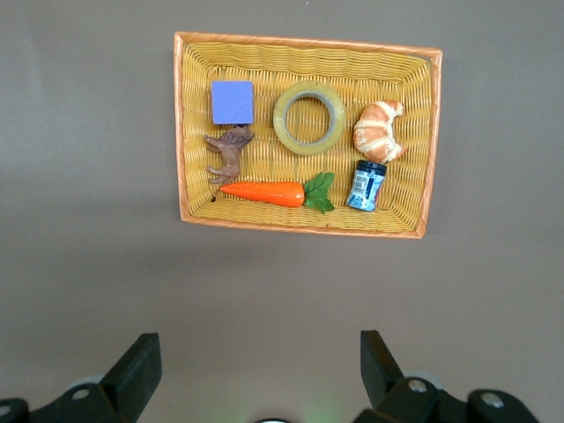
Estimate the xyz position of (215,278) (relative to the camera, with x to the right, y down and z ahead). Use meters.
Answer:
(-0.125, 0.120, 0.621)

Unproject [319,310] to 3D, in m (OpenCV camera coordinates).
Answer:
(0.065, 0.181, 0.630)

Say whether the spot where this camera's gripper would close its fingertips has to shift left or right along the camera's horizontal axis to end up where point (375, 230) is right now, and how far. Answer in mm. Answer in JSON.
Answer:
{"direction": "right", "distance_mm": 158}

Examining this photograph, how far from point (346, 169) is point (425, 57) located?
8.01 inches

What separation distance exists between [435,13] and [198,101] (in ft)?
1.33

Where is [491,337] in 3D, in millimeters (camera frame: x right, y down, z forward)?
(390, 234, 636)

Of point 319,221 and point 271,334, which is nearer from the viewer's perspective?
point 319,221

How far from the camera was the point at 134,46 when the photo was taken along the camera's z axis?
555mm

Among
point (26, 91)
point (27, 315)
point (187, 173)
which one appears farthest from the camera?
point (27, 315)

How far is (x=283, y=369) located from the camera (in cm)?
65.1

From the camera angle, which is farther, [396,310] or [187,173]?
[396,310]

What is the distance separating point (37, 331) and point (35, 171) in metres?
0.31

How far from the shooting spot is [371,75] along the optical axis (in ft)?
1.77

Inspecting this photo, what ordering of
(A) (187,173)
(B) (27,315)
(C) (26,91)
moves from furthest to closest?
(B) (27,315) → (C) (26,91) → (A) (187,173)

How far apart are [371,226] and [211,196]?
0.27 metres

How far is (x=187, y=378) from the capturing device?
0.66 meters

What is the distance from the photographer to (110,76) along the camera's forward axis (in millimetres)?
563

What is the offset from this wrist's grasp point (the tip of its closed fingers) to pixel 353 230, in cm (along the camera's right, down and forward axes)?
(12.2, -3.2, 38.0)

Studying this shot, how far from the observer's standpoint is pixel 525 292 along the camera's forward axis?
24.40 inches

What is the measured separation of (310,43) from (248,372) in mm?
584

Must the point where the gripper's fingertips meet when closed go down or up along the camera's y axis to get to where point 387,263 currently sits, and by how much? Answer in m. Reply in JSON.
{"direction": "down", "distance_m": 0.032}

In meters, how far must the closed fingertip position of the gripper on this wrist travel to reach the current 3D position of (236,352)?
0.53

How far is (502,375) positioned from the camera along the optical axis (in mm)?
649

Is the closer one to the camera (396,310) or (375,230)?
(375,230)

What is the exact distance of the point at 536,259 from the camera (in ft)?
2.00

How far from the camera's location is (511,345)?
638 mm

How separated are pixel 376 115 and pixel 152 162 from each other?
0.38m
